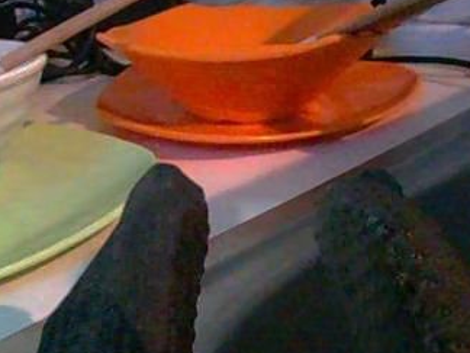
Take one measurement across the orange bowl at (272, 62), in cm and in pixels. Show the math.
True size ≈ 12.5 cm
Edges: (134, 64), (354, 61)
Size in pixels = √((354 − 134)² + (64 − 61)²) = 220 px
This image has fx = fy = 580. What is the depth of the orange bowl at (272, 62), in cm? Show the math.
Distance = focal length × true size ÷ size in pixels = 580 × 12.5 ÷ 220 = 33.0 cm
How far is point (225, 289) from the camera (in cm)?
20.4
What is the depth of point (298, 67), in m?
0.32
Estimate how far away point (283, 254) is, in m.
0.23
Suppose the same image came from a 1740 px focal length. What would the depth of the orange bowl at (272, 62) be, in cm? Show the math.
Distance = focal length × true size ÷ size in pixels = 1740 × 12.5 ÷ 220 = 98.9 cm
